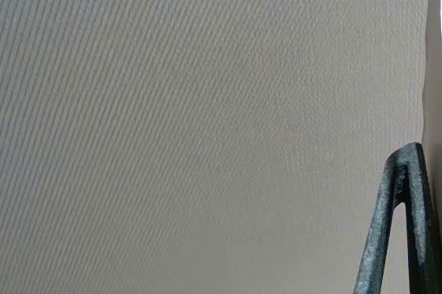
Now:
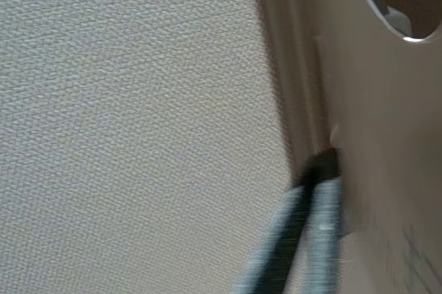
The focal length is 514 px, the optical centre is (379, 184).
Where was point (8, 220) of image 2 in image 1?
[360, 163]
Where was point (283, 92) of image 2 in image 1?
out of view
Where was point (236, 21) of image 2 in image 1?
out of view
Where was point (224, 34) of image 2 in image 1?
out of view
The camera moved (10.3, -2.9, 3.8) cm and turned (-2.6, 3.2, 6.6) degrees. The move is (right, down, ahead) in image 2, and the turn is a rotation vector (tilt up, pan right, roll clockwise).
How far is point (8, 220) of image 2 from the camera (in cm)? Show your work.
In image 1: (360, 163)
Lens distortion: small
With the camera's turn undone = (360, 163) rotated by (2.6, -3.2, -6.6) degrees = (327, 144)
Disparity in x = 327 − 8 = 319 px
Pixels from centre = 327 − 379 = -52 px
Depth = (focal length × move right − pixels from centre × move ahead) / disparity = (514 × 10.3 − (-52) × 3.8) / 319 = (5294.2 − (-197.6)) / 319 = 5491.8 / 319 = 17.2 cm
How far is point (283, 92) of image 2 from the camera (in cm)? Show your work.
In image 1: out of view, so can't triangulate
Depth by eye ≈ 17.9 cm
